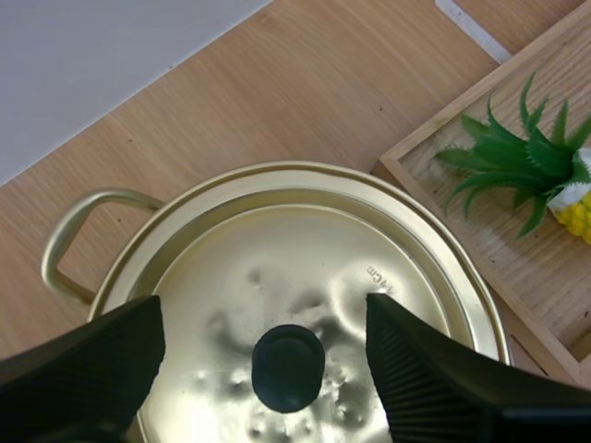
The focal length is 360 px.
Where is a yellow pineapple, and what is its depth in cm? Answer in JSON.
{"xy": [547, 170], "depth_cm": 17.4}
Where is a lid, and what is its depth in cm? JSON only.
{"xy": [268, 246], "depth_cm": 15.8}
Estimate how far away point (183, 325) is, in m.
0.150
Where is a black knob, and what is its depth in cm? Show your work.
Position in the image: (288, 354)
Endpoints: (288, 325), (288, 412)
Span in the image = 412 - 325 = 87 px
Real span ≈ 2.9 cm
Depth = focal length · real span / span in the image = 360 · 2.9 / 87 = 12.0 cm
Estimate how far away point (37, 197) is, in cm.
23.8
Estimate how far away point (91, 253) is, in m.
0.229
